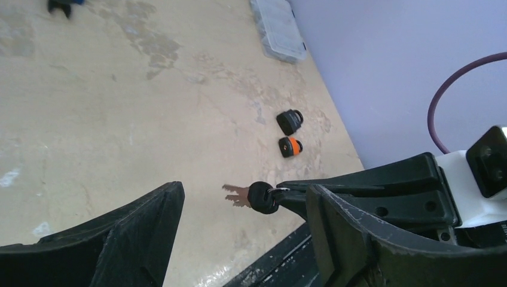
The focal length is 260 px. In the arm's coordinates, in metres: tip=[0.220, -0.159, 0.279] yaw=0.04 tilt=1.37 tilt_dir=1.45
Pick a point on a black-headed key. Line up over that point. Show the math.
Black-headed key: pixel (263, 198)
Going straight down, the gripper lands at: (125, 238)
Error right in the picture ~ 0.057 m
Error up in the picture ~ 0.015 m
Picture right, in the arm's axes = (cos(yaw), sin(yaw)) = (cos(0.04), sin(0.04)) = (0.999, 0.040)
Picture up, in the arm's axes = (-sin(yaw), cos(yaw)) = (-0.040, 0.999)
Move = error right * picture right + error up * picture up = 0.057 * (0.999, 0.040) + 0.015 * (-0.040, 0.999) = (0.056, 0.017) m
New position = tip + move = (0.220, -0.159) + (0.056, 0.017) = (0.276, -0.142) m
Length of the move = sqrt(0.056**2 + 0.017**2) = 0.059 m
Already lined up (within 0.02 m)? 0.059 >= 0.02, so no
